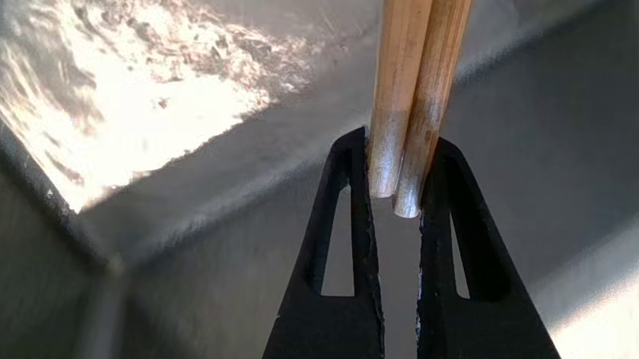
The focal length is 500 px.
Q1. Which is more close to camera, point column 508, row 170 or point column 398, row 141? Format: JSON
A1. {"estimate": "point column 398, row 141"}

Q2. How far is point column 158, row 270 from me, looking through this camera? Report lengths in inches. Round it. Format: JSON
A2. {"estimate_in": 14}

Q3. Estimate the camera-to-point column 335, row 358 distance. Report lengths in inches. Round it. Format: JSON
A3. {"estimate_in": 3}

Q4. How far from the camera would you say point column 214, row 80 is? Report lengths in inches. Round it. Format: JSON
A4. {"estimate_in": 14}

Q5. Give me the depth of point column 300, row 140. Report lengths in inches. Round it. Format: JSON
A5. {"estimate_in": 15}

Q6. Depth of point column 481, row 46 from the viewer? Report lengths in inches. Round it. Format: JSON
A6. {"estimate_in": 15}

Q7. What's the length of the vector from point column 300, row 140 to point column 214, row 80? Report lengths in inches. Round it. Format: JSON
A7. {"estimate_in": 3}

